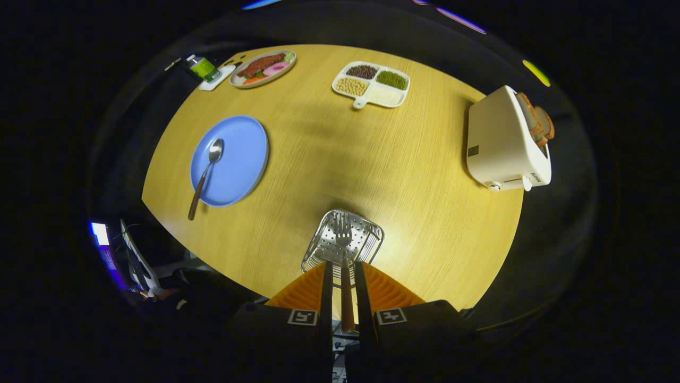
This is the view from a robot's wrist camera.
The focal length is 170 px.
- What's the camera depth reading for the blue plate at (239, 159)?
A) 18.7 centimetres
B) 30.3 centimetres
- B
- What's the camera depth reading for the spoon at (206, 173)?
A) 46.9 centimetres
B) 114.8 centimetres
C) 73.4 centimetres
D) 30.0 centimetres
- D
- What's the camera depth reading for the spot at pixel (393, 242)?
A) 53.7 centimetres
B) 28.1 centimetres
- B
- What's the camera depth reading for the spot at pixel (476, 218)?
A) 57.8 centimetres
B) 27.2 centimetres
- B
- What's the camera depth reading for the spot at pixel (196, 219)?
A) 21.5 centimetres
B) 30.8 centimetres
- B
- What's the camera depth reading for the spot at pixel (475, 216)?
A) 13.2 centimetres
B) 6.4 centimetres
C) 56.6 centimetres
D) 27.3 centimetres
- D
- How far is the spot at pixel (298, 139) from me, looking through this camera?
A) 30.8 centimetres
B) 53.0 centimetres
- A
- How far is the spot at pixel (304, 133) from me, looking through this camera?
A) 67.2 centimetres
B) 30.8 centimetres
- B
